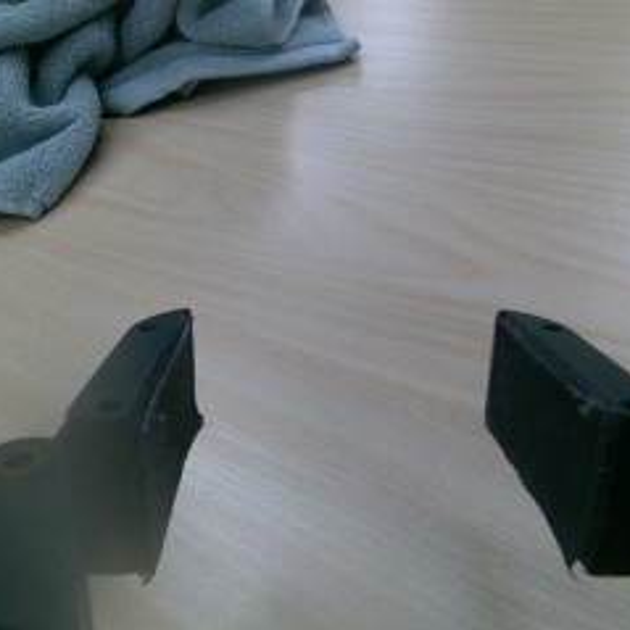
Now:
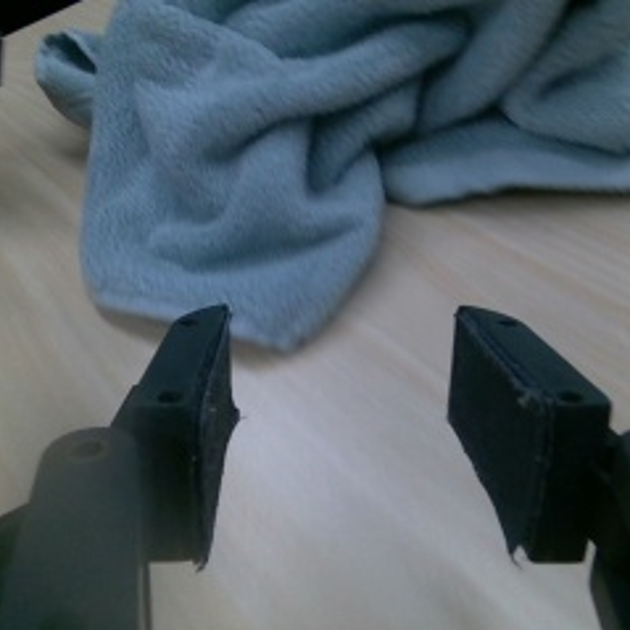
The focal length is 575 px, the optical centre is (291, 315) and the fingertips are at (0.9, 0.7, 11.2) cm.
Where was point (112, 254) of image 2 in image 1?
out of view
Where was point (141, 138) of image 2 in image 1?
out of view
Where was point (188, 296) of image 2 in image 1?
out of view
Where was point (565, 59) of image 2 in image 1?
out of view
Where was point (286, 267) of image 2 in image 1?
[21, 155]
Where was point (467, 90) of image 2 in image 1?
[146, 17]
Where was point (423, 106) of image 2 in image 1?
[120, 39]
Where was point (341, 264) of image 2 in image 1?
[65, 146]
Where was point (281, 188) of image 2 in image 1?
[5, 95]
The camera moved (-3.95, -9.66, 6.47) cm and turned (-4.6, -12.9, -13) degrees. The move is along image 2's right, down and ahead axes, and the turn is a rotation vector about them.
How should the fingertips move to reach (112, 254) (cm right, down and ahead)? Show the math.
In image 1: out of view, so can't triangulate
Estimated depth ≈ 23.4 cm
Right of the camera = (x − centre x) × depth / focal length = (112 − 291) × 23.4 / 575 = -7.3 cm
Down from the camera = (y − centre y) × depth / focal length = (254 − 315) × 23.4 / 575 = -2.5 cm
From the fingertips = (right, down, depth) − fingertips = (-7.3, -2.5, 23.4) − (0.9, 0.7, 11.2) = (-8.2, -3.2, 12.2) cm
Between the fingers? no
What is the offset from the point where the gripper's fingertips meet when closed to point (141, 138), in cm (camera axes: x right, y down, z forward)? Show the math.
In image 1: out of view, so can't triangulate
Estimated depth ≈ 24.4 cm
Right of the camera = (x − centre x) × depth / focal length = (141 − 291) × 24.4 / 575 = -6.4 cm
Down from the camera = (y − centre y) × depth / focal length = (138 − 315) × 24.4 / 575 = -7.5 cm
From the fingertips = (right, down, depth) − fingertips = (-6.4, -7.5, 24.4) − (0.9, 0.7, 11.2) = (-7.3, -8.2, 13.2) cm
Between the fingers? no
